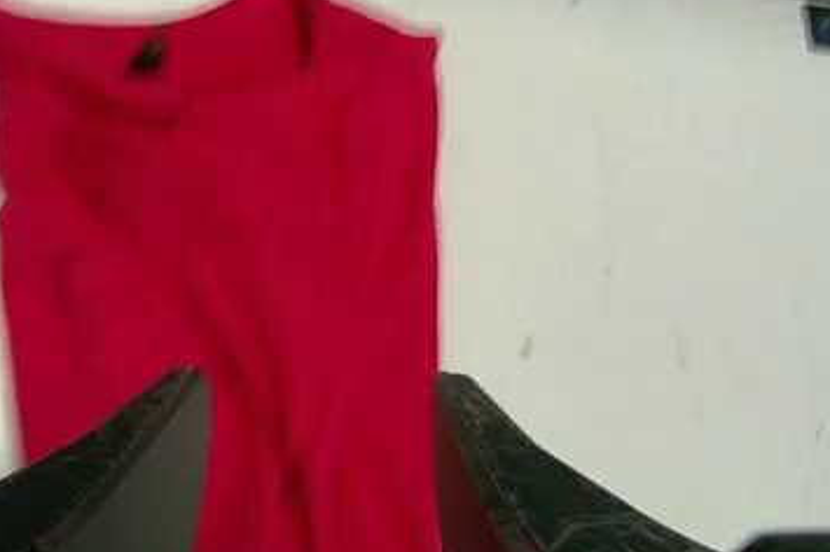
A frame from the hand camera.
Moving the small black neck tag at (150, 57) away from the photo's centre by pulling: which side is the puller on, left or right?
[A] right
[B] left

B

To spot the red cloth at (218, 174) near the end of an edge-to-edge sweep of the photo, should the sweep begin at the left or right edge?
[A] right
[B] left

A

